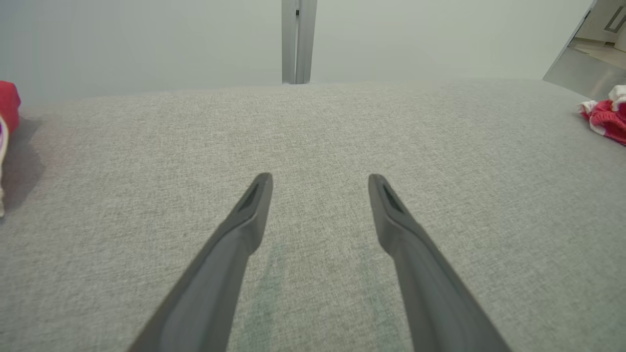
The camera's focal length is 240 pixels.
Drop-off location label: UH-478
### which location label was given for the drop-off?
The drop-off label is UH-478.

### Is the point at [282, 298] further back in the scene than the plain pale wall located at [146, 44]? Return a boolean.
False

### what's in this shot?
Two grey gripper fingers reach over a grey fabric-like surface, with red and white cloth-like items at the left and right edges and a pale panel behind.

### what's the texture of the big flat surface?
fine woven, speckled grey

### What is the direct line distance between the point at [545, 341] and the plain pale wall located at [146, 44]?
67.1 cm

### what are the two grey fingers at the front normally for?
They're for gripping and picking up objects.

